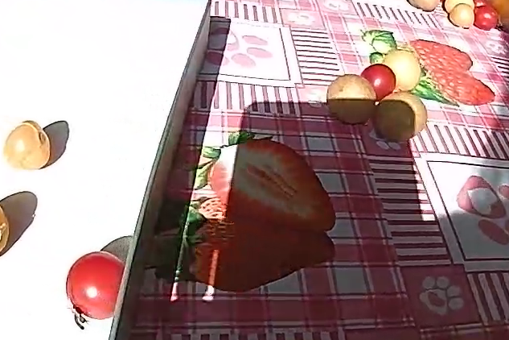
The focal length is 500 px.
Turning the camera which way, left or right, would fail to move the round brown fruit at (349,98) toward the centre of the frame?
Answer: left
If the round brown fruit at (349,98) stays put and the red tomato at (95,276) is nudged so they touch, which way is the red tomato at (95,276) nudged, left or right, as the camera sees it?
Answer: right
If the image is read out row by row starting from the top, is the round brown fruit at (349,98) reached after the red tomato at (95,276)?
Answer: no
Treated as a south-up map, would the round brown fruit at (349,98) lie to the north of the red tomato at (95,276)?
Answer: no
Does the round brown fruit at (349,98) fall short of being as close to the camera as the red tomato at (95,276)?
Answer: yes
